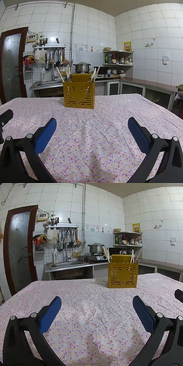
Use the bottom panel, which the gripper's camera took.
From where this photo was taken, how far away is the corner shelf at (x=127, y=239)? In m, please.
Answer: 1.98
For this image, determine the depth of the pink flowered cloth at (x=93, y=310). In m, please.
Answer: 0.27
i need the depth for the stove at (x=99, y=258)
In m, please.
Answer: 1.27
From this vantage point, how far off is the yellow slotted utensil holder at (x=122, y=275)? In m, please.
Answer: 0.41
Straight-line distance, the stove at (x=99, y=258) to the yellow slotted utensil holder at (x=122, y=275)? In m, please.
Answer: 0.90
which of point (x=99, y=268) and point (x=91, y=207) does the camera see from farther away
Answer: point (x=91, y=207)
